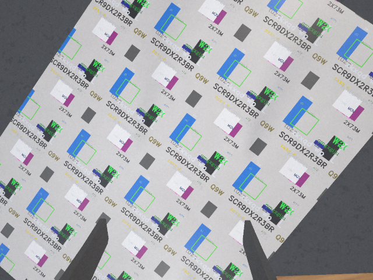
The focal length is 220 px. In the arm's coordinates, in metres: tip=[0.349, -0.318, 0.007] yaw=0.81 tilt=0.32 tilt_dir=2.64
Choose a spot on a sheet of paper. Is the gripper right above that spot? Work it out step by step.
Sheet of paper: pixel (183, 135)
Spot straight below the gripper: (184, 203)
Gap right in the picture ≈ -0.002 m
Gap up in the picture ≈ 0.048 m
Picture right, in the arm's axes = (cos(yaw), sin(yaw)) = (cos(0.81), sin(0.81)) = (0.689, 0.724)
Picture up, in the arm's axes = (-sin(yaw), cos(yaw)) = (-0.724, 0.689)
Move = gap right × picture right + gap up × picture up = -0.002 × (0.689, 0.724) + 0.048 × (-0.724, 0.689) = (-0.036, 0.032) m
Goal = tip + move = (0.349, -0.318) + (-0.036, 0.032) = (0.313, -0.286) m
Distance to move = √((-0.036)² + 0.032²) = 0.048 m
Lined up (within 0.02 m)? 0.048 ≥ 0.02, so no
